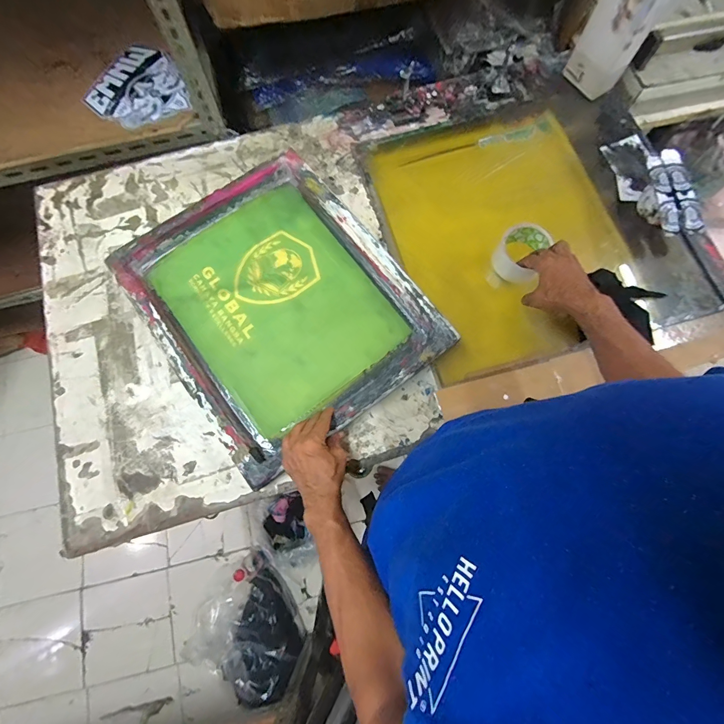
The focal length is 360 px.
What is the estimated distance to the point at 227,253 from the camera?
68.2 cm

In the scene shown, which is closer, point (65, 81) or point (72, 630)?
point (65, 81)

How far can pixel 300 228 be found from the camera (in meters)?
0.694

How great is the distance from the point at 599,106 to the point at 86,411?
1.155 m

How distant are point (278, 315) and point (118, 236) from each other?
1.169ft

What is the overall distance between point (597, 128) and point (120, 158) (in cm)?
98.6

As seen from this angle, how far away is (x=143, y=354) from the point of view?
2.103ft

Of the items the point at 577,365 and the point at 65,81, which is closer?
the point at 577,365

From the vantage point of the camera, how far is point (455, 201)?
0.745m

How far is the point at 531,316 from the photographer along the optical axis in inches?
25.69

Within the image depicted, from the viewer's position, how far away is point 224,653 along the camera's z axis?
1068 millimetres

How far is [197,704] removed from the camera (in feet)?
3.729

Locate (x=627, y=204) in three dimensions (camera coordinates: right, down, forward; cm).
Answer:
(50.6, -30.0, 69.0)

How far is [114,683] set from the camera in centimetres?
113.6

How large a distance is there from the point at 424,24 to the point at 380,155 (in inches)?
15.82

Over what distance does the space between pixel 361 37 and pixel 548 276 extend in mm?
776

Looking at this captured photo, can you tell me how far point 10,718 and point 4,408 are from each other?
100.5 cm

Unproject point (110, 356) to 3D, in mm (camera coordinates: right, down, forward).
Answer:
(-444, -9, 638)

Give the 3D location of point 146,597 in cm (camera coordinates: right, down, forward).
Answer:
(-73.1, 79.9, 122.5)

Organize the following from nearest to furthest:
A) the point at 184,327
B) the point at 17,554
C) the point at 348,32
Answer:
1. the point at 184,327
2. the point at 348,32
3. the point at 17,554

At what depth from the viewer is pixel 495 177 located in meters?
0.752

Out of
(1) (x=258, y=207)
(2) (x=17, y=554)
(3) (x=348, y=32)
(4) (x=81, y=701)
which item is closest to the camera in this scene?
(1) (x=258, y=207)

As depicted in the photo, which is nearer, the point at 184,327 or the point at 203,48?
the point at 184,327
